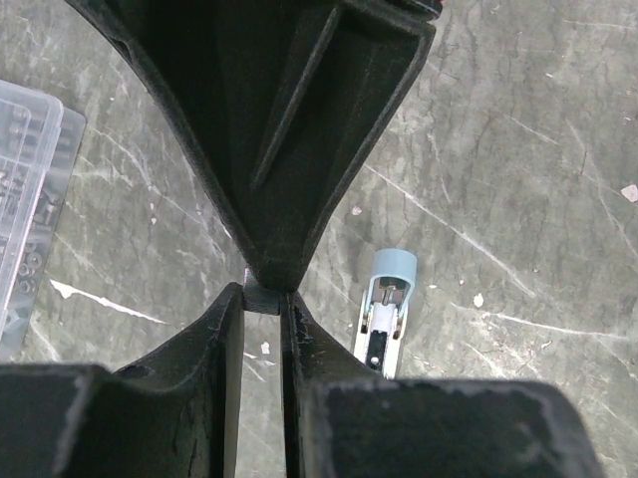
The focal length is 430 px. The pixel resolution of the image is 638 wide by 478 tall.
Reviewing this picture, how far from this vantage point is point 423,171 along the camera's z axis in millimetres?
283

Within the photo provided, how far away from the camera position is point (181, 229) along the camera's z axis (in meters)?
0.302

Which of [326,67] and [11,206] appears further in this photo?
[11,206]

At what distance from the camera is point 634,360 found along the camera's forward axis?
0.881ft

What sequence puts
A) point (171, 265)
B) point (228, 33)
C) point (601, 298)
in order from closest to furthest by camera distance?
1. point (228, 33)
2. point (601, 298)
3. point (171, 265)

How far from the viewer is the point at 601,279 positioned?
0.271 metres

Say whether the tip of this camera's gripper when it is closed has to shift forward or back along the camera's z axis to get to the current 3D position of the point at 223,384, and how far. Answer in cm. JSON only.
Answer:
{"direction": "back", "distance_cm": 6.7}

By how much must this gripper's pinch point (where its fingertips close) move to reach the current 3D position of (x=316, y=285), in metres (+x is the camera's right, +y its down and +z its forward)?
(0.017, 0.013, 0.143)

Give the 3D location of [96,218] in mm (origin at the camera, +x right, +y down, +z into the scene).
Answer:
(-168, -15, 311)

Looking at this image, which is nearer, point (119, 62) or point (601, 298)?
point (601, 298)

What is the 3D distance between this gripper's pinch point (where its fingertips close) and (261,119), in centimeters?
6.5

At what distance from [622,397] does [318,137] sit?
0.880 feet

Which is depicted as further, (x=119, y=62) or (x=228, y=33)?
(x=119, y=62)

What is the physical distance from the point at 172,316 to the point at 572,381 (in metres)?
0.263

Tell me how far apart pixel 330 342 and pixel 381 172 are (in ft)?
0.676

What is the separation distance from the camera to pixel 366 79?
10.5 cm

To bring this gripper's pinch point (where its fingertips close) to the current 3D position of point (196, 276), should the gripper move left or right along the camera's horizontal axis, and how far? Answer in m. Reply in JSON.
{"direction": "left", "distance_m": 0.068}

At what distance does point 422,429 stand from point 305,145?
87 mm

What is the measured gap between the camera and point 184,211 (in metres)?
0.302

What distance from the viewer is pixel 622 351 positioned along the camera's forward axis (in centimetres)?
26.9

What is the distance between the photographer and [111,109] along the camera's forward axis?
309 millimetres

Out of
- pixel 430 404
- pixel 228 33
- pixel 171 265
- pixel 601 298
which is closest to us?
pixel 430 404

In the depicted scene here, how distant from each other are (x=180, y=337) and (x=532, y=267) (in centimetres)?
24.3

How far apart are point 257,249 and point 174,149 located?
216 mm

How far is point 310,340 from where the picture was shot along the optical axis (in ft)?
0.307

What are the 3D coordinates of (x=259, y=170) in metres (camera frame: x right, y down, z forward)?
(-0.015, -0.017, 0.108)

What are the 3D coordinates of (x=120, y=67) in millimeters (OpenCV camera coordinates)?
(-148, -128, 308)
